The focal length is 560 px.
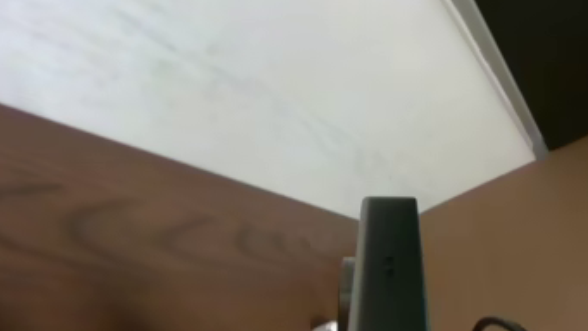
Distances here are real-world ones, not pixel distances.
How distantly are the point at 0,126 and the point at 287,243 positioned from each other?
419 millimetres

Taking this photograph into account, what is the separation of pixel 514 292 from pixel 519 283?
0.019m

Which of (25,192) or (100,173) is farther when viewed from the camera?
(100,173)

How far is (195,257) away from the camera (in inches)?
25.38

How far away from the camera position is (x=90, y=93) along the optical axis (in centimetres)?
54.2

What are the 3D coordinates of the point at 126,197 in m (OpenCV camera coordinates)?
(-0.163, 0.033, 0.601)

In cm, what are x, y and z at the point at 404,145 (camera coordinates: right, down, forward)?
(16.7, -3.0, 82.9)

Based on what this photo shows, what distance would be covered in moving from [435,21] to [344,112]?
17.2 centimetres

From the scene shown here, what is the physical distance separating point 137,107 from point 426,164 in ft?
1.690

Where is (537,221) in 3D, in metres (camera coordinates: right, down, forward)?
(0.473, 0.109, 1.028)

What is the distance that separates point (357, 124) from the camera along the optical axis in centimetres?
73.1

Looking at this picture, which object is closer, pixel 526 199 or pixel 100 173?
pixel 100 173

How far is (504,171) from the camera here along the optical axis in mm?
1076

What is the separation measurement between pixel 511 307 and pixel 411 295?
3.421ft

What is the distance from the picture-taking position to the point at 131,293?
54.5 cm

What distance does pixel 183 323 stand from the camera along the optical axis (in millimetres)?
582

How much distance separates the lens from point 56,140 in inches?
21.97

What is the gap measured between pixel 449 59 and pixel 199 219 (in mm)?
348

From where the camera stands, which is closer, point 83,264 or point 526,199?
point 83,264

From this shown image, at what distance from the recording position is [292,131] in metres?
0.705

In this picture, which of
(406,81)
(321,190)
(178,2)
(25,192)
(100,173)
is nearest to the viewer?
(178,2)

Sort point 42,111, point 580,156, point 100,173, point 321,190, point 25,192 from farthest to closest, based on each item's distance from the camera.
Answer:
point 580,156
point 321,190
point 100,173
point 42,111
point 25,192

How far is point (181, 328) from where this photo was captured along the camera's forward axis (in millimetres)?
576
